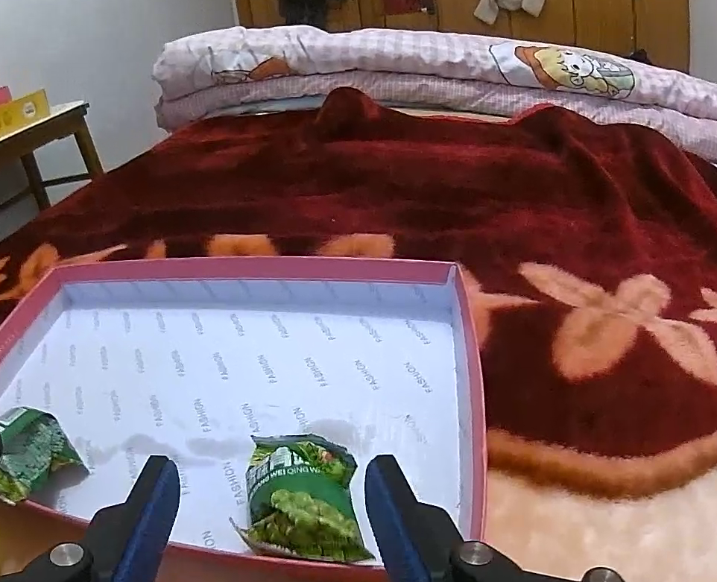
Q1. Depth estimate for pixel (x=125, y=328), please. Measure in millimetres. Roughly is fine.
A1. 272mm.

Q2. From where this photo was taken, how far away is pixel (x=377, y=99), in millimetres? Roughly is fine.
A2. 923mm.

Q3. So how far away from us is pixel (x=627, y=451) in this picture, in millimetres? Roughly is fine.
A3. 192mm.

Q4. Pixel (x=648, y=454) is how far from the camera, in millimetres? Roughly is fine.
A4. 188mm.

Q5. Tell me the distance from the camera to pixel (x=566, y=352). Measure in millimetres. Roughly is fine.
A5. 246mm.

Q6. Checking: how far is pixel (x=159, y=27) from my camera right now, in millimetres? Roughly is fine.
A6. 2104mm.

